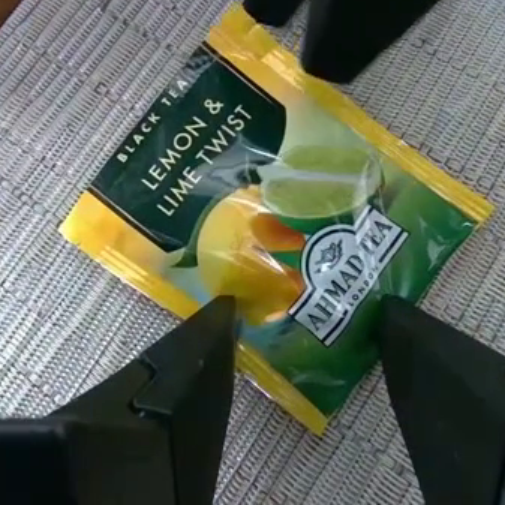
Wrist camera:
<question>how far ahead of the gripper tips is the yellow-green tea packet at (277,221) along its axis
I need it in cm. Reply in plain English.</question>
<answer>In the gripper's forward direction, the gap from the tips to the yellow-green tea packet at (277,221) measures 0.7 cm.</answer>
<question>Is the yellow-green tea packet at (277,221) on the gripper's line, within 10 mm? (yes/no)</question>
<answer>no</answer>
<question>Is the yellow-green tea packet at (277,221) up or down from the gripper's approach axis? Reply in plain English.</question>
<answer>In the gripper frame, pointing straight at the yellow-green tea packet at (277,221) requires the gripper to move up.</answer>
